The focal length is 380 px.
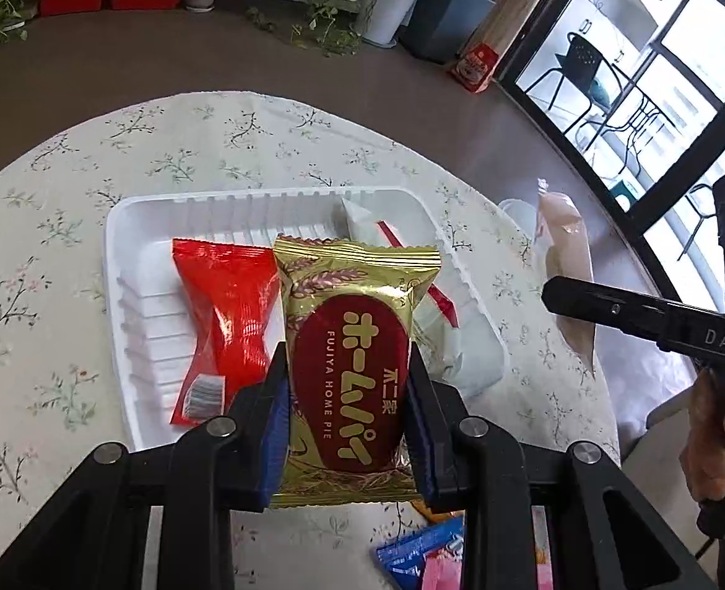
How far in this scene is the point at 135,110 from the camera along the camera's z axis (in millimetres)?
318

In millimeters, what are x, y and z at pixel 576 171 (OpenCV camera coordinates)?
(1391, -758, 2100)

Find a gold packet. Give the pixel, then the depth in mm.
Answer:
(351, 356), 103 mm

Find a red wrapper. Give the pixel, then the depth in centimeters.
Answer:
[228,319], 21.4 centimeters

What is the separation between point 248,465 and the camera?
7.2 cm

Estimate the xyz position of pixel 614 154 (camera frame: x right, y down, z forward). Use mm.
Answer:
(2058, -1074, 2458)

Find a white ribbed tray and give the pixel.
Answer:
(135, 245)

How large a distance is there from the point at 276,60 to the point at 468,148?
3.026 feet

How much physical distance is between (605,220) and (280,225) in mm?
2277

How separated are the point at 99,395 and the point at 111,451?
17.3cm

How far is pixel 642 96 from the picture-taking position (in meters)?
2.31

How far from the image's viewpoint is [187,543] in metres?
0.05

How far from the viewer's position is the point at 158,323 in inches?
9.24

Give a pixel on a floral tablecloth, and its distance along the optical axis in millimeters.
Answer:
[17, 257], 202 millimeters

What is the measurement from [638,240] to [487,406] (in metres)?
2.23

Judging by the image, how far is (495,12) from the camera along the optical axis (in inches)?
71.91

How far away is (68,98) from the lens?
2.741 feet

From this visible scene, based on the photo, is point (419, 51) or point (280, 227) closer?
point (280, 227)

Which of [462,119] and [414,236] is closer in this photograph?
[414,236]

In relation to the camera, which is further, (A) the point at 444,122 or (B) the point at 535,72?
(B) the point at 535,72

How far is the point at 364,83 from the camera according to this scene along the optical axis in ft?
4.96
